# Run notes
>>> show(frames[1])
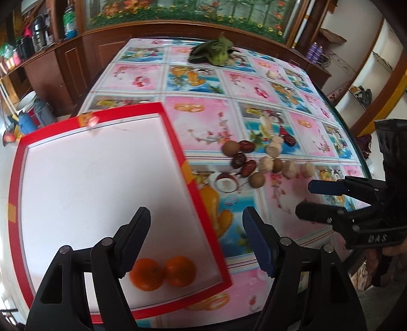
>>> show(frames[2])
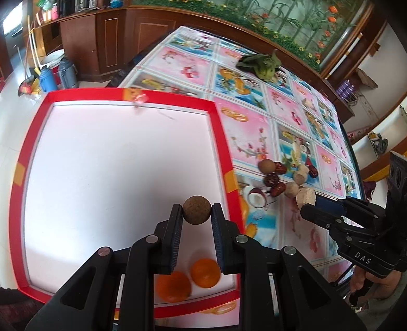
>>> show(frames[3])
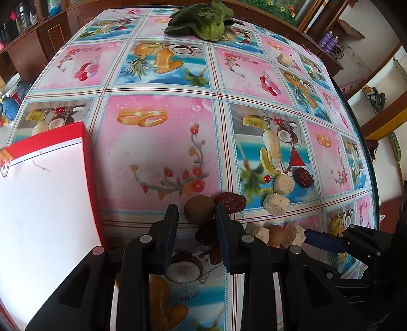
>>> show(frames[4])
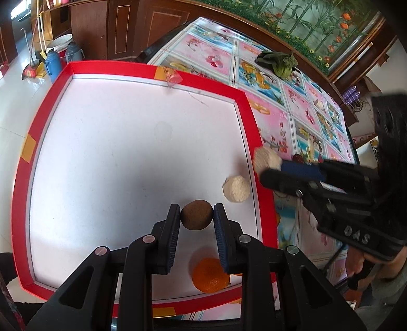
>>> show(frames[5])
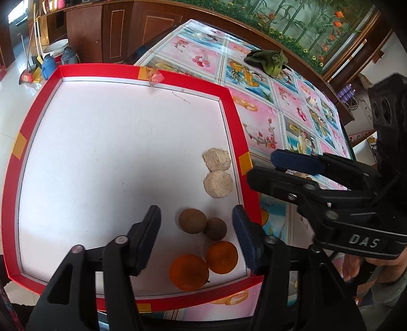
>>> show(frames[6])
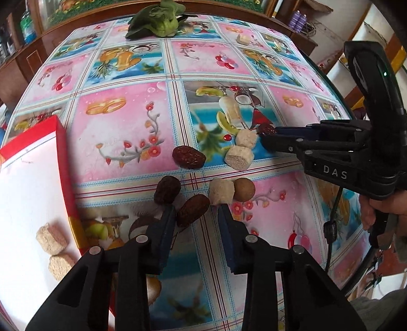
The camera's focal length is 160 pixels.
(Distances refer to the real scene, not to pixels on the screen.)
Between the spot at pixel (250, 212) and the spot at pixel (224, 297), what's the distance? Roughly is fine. Approximately 3 inches.
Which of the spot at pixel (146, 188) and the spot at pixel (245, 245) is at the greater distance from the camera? The spot at pixel (146, 188).
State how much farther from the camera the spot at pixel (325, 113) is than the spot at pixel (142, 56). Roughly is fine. Close to 2 inches.
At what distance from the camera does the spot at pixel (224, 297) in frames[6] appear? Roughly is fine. 4 inches, roughly.
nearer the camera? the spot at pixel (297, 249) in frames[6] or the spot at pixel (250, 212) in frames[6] the spot at pixel (297, 249) in frames[6]
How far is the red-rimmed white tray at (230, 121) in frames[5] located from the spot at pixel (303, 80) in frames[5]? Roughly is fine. Looks like 22 inches.
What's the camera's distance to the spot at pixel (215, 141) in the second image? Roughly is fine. The camera is 9 inches from the spot at pixel (215, 141) in the second image.
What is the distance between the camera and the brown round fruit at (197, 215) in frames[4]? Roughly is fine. It's 4 inches away.
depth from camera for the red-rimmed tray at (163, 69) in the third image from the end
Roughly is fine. About 7 inches from the camera.
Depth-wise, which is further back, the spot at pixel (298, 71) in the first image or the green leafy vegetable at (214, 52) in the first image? The spot at pixel (298, 71) in the first image.
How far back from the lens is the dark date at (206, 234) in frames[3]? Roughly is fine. 5 inches, roughly.
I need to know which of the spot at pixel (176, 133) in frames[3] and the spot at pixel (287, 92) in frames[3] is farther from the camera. That's the spot at pixel (287, 92) in frames[3].
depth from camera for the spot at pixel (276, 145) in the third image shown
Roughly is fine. Around 7 inches.
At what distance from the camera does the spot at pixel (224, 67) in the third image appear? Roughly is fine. Estimated at 9 inches.
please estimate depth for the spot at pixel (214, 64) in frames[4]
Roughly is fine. It's 11 inches away.
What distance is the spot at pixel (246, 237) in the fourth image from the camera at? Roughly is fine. 3 inches or so.
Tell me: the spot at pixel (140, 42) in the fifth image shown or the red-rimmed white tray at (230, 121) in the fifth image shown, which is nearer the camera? It's the red-rimmed white tray at (230, 121) in the fifth image shown.
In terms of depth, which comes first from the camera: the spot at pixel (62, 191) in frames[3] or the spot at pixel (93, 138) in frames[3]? The spot at pixel (62, 191) in frames[3].
